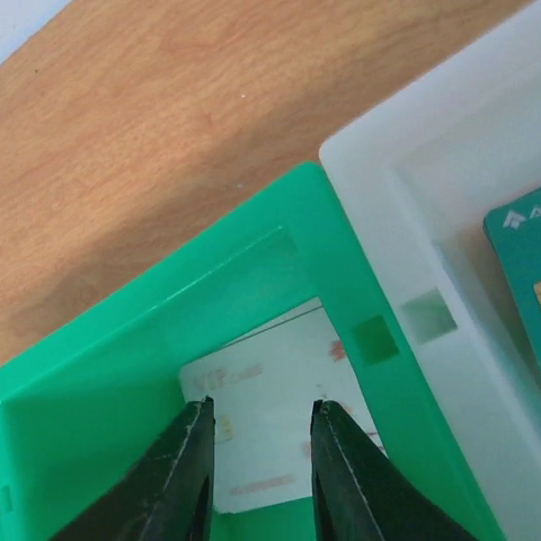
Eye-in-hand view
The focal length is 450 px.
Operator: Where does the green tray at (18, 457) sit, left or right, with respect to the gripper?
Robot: Left for the green tray.
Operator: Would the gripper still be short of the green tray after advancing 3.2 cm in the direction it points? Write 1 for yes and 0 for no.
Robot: 0
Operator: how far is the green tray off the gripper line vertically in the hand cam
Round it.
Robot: Jog 3 cm down.
